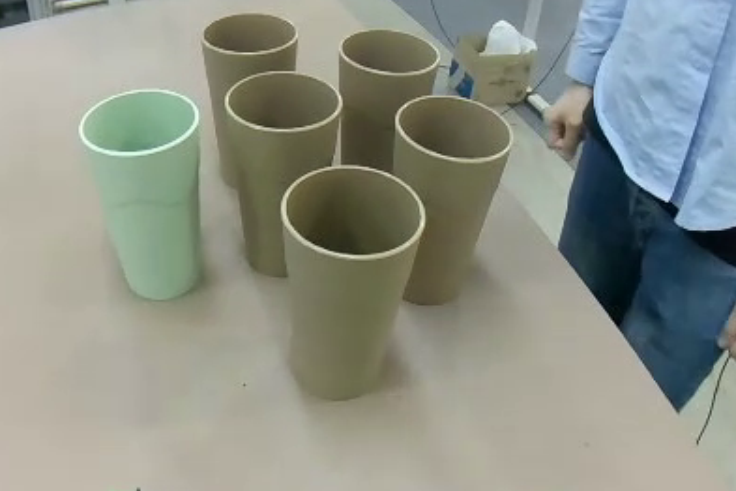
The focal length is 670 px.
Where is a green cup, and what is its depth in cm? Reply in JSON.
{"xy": [143, 158], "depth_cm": 44.3}
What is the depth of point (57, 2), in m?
3.132
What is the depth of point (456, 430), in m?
0.481
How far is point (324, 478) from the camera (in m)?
0.456
